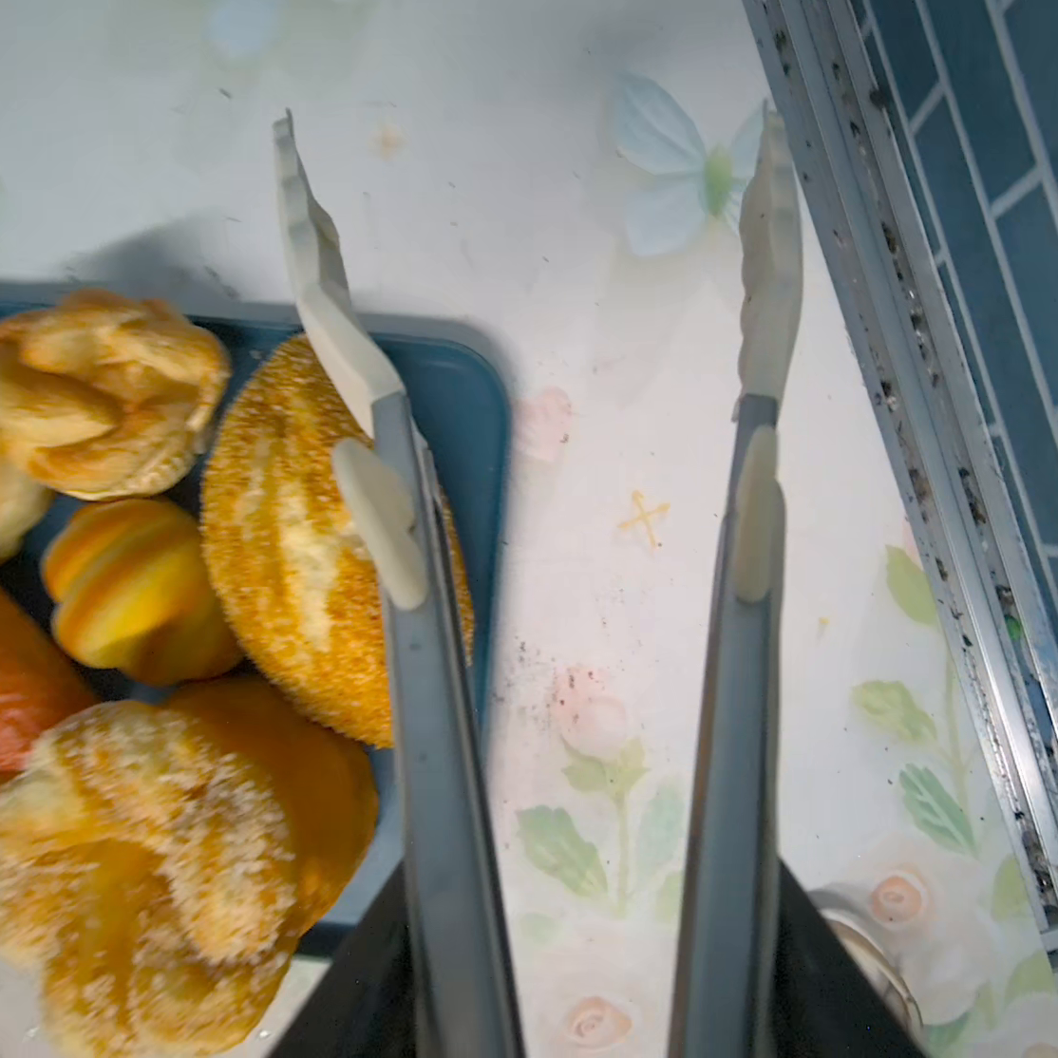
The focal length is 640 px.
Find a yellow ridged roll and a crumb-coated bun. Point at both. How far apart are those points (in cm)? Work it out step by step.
Yellow ridged roll: at (137, 620), depth ≈ 25.8 cm
Crumb-coated bun: at (289, 561), depth ≈ 24.3 cm
Offset in the image plane ≈ 7.2 cm
Depth offset = 25.8 − 24.3 = 1.5 cm
Total distance = √(offset in the image plane² + depth offset²) = √(7.2² + 1.5²) = 7.4 cm
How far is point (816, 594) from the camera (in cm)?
30.6
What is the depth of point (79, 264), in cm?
31.5
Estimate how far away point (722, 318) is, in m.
0.309
